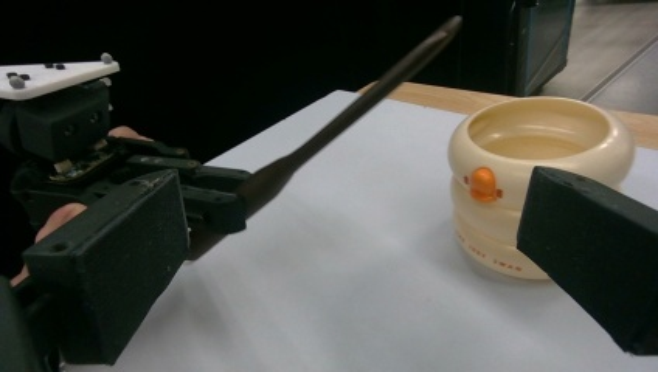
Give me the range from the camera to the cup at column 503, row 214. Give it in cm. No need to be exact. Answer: About 21 cm.
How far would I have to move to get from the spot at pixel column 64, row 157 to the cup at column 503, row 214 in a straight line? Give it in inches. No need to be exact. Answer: I'd say 10 in.
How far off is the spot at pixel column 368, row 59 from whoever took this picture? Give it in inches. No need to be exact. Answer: Estimated at 58 in.
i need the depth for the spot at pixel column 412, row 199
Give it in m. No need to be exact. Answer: Estimated at 0.34 m.
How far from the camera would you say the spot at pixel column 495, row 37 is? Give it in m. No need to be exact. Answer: It's roughly 1.34 m from the lens.
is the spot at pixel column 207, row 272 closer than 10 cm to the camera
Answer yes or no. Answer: no
